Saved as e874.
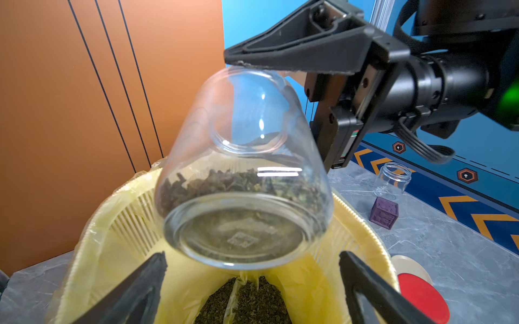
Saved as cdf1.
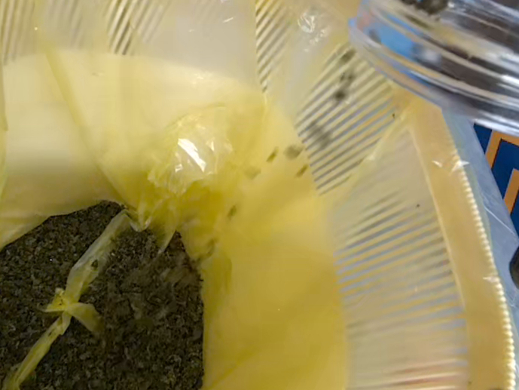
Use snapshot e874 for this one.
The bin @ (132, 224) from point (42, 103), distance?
Approximately 0.338 metres.
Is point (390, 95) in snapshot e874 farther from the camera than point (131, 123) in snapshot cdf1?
No.
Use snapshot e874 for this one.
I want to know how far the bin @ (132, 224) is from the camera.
Approximately 0.210 metres.
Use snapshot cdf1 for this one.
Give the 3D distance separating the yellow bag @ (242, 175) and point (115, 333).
Approximately 0.159 metres.
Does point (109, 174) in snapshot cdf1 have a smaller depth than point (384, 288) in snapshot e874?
No.
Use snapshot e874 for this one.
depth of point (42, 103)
Approximately 0.343 metres.
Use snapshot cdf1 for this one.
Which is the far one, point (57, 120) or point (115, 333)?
Point (115, 333).
